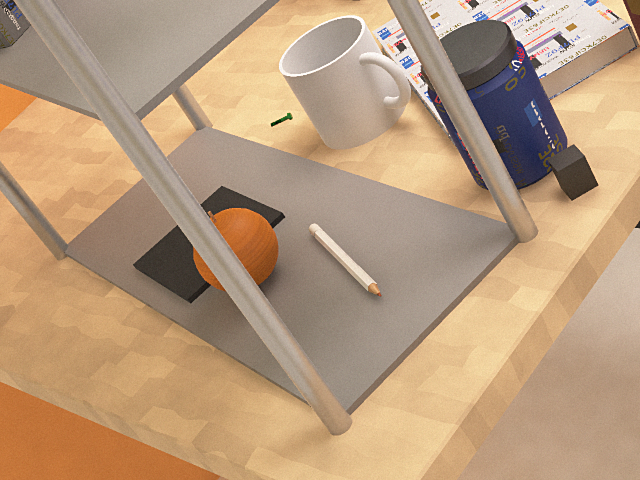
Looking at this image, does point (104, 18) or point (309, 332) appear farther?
point (309, 332)

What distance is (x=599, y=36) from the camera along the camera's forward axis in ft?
3.191

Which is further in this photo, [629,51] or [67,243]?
[67,243]

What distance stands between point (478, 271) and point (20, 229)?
603 millimetres

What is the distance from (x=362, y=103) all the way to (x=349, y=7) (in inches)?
10.96

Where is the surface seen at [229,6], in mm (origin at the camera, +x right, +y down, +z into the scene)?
(-53, -138, 730)

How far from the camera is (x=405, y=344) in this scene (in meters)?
0.834

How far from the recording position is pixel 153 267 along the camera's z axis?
106.7cm

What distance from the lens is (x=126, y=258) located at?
1114 millimetres

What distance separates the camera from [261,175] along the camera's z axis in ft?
3.632

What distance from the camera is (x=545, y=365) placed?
1662 mm

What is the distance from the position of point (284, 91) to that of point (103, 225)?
0.726 feet

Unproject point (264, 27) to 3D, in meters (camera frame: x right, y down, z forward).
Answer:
(-0.061, -0.235, 1.368)

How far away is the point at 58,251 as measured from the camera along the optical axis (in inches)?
46.53

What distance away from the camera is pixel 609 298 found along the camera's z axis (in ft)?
5.572

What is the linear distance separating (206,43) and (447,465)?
0.964 feet

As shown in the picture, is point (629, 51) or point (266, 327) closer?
point (266, 327)
